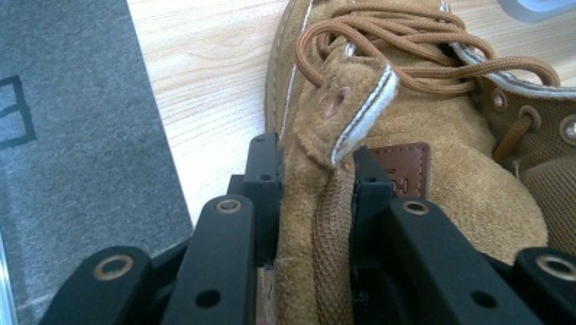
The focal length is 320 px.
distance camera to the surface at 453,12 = 0.254 m.
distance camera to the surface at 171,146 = 0.209 m.
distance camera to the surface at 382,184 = 0.080 m.
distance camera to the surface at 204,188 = 0.204 m.
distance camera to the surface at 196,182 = 0.205 m.
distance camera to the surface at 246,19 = 0.236 m.
